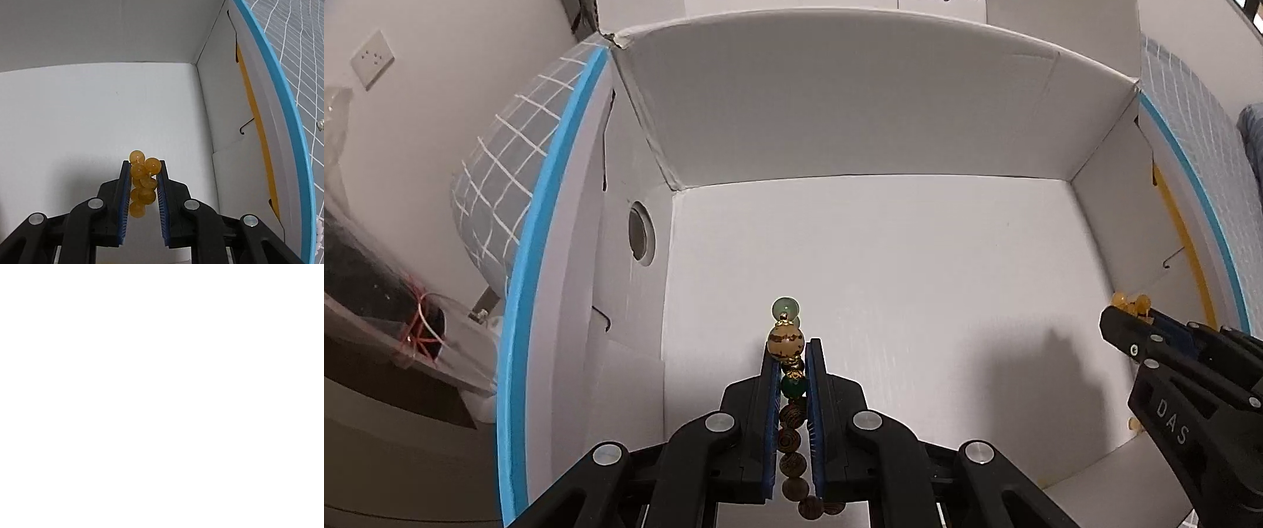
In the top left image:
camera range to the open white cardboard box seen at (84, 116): 0.184 metres
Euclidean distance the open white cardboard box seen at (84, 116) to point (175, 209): 0.143 metres
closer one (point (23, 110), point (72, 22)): point (72, 22)
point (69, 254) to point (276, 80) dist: 0.127 metres
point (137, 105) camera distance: 0.197 metres
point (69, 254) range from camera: 0.047 metres
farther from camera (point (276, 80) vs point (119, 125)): point (119, 125)
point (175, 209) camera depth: 0.078 metres
